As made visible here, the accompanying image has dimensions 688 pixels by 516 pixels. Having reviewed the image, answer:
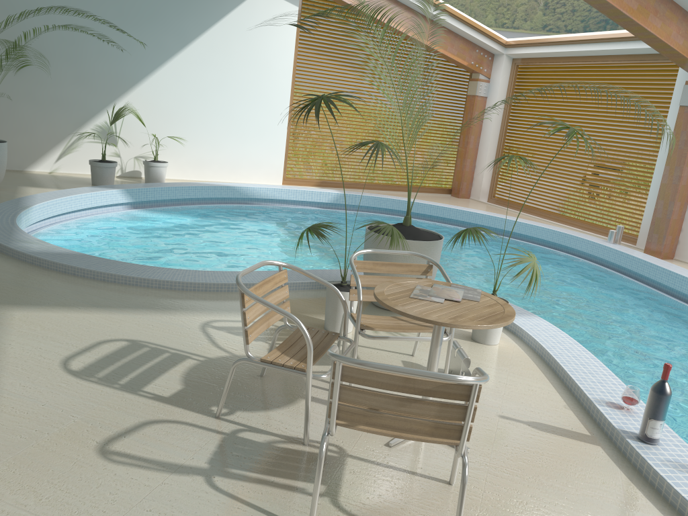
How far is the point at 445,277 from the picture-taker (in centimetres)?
369

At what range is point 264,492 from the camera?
248 cm

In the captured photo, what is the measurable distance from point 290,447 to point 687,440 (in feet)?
9.06

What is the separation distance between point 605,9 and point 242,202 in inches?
249

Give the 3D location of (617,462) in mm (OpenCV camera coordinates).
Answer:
(1399, 1045, 3045)

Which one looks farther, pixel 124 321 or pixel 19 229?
pixel 19 229

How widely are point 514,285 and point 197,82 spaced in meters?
6.52

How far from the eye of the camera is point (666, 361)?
5.34 metres

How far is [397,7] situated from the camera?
11.3 m

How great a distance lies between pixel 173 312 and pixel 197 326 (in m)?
0.32

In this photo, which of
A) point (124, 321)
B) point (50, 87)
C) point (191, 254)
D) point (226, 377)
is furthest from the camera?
point (50, 87)

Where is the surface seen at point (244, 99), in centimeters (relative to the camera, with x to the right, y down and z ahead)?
(-181, -288, 1080)

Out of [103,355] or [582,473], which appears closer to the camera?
[582,473]

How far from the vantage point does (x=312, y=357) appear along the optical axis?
9.05ft

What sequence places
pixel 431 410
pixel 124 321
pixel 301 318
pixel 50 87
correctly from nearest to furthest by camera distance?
pixel 431 410, pixel 124 321, pixel 301 318, pixel 50 87

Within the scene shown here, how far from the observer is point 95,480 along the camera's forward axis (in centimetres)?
243

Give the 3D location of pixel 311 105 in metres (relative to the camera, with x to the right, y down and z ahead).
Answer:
(-0.21, -0.98, 3.84)

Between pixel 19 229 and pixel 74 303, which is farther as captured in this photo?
pixel 19 229

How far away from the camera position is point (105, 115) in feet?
32.5

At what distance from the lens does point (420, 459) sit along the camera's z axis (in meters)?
2.86

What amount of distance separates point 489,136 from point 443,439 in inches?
440

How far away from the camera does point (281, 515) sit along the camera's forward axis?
2.35 meters

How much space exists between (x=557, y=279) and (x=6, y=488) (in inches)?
274
